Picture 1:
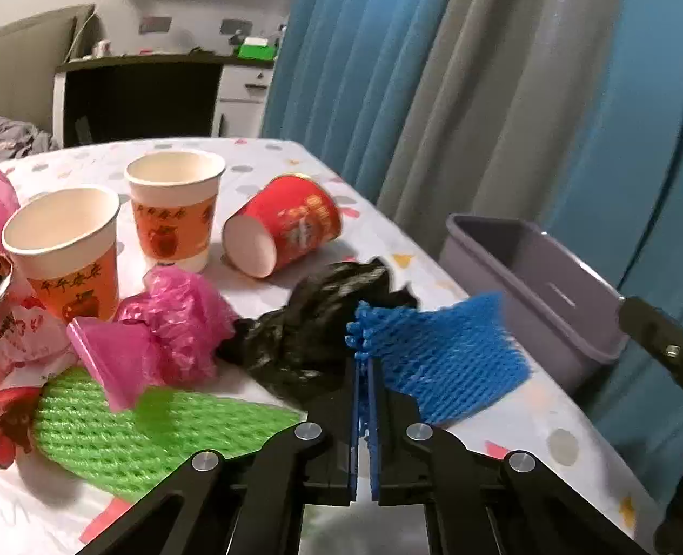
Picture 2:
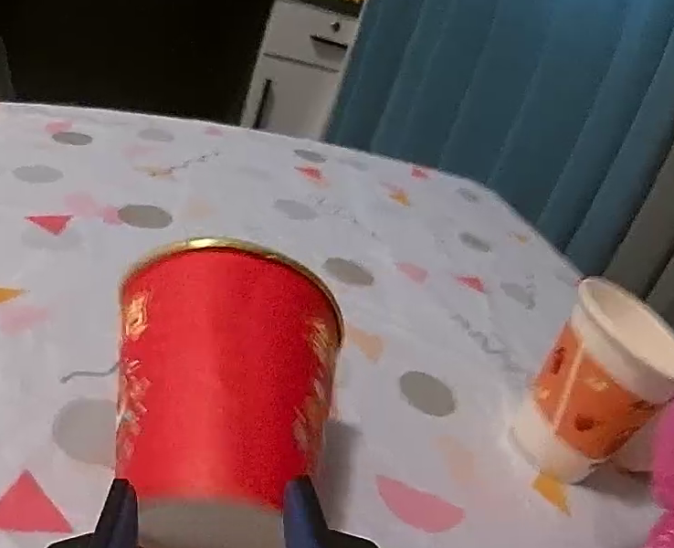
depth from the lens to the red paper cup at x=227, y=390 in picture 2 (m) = 0.133
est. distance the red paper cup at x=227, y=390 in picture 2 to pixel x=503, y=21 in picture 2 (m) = 0.923
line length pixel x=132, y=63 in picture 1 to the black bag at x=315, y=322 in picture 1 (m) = 1.400
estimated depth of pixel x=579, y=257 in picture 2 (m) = 0.693
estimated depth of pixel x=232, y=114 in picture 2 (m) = 1.356
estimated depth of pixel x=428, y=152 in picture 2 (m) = 1.036
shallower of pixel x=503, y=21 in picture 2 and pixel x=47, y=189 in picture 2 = pixel x=47, y=189 in picture 2
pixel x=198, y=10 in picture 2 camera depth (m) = 1.257
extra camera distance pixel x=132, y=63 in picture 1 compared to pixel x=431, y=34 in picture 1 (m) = 0.428
